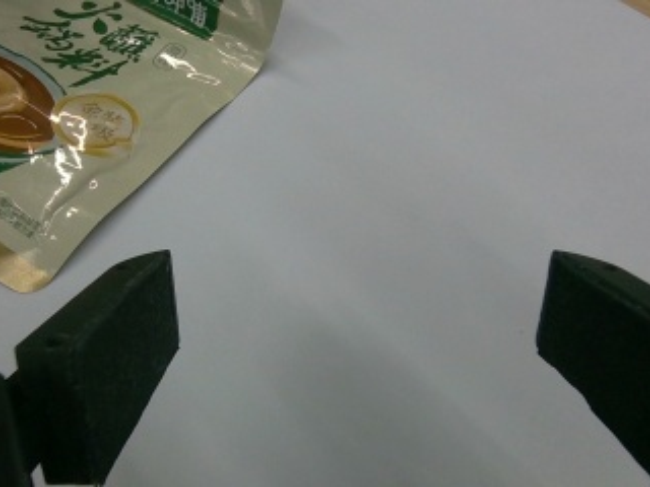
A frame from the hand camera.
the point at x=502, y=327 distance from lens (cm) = 15.5
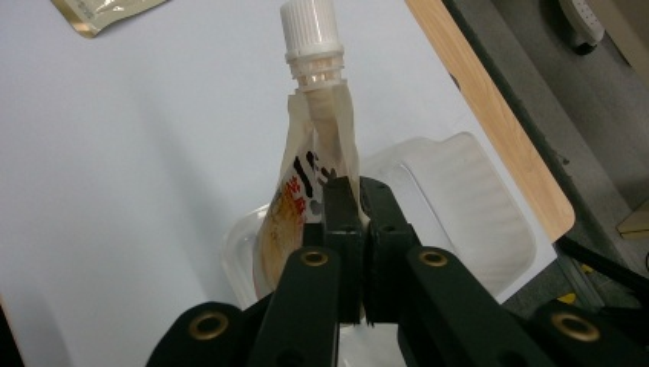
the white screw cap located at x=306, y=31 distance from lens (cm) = 9.5
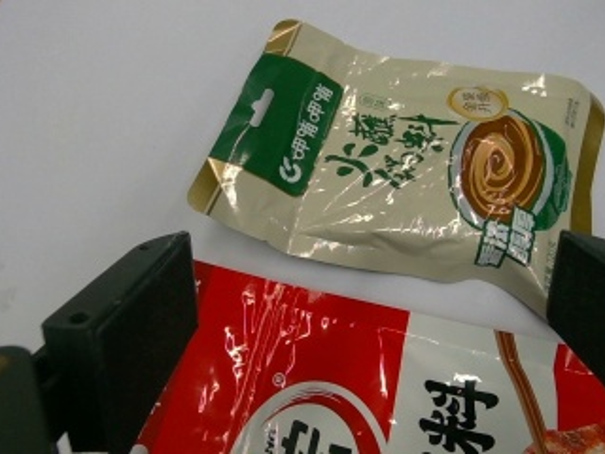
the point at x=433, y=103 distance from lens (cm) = 20.7
